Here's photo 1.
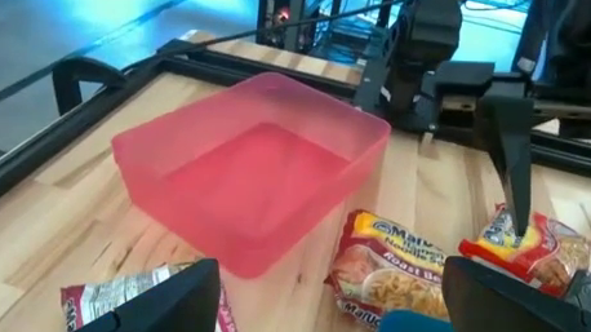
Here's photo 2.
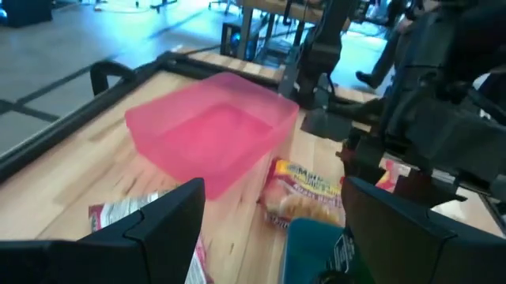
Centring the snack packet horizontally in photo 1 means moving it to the left.
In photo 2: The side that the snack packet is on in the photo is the left.
